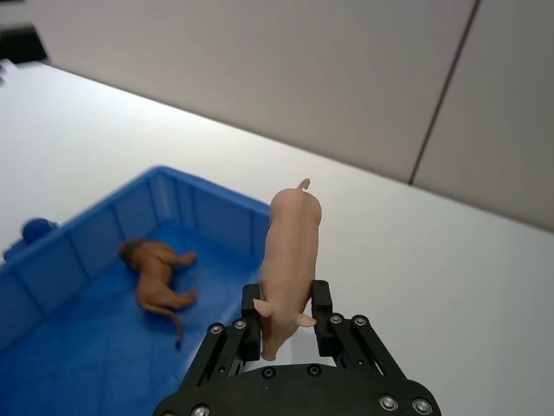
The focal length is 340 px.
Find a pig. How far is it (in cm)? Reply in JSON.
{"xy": [287, 270], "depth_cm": 16.6}
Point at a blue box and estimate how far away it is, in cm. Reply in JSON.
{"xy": [81, 350], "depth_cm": 28.0}
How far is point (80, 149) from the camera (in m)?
0.523
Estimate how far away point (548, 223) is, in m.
0.425
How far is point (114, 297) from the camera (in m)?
0.319
